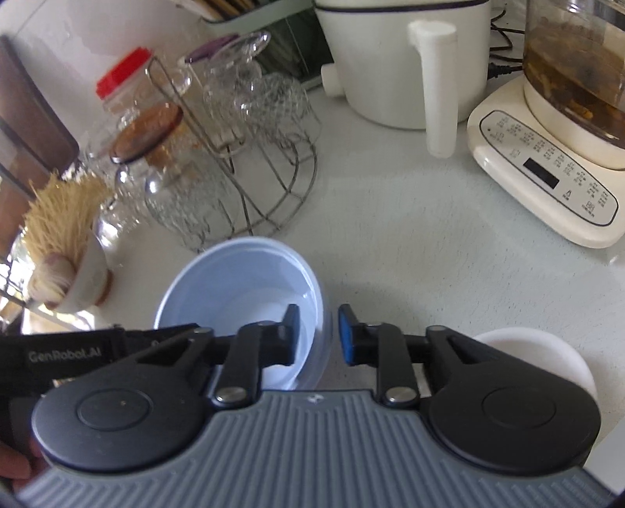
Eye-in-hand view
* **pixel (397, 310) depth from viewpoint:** 18.9 cm
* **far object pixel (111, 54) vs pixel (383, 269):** pixel (111, 54)
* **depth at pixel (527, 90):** 18.4 cm
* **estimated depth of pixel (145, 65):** 26.9 cm
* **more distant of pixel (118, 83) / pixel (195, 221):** pixel (118, 83)
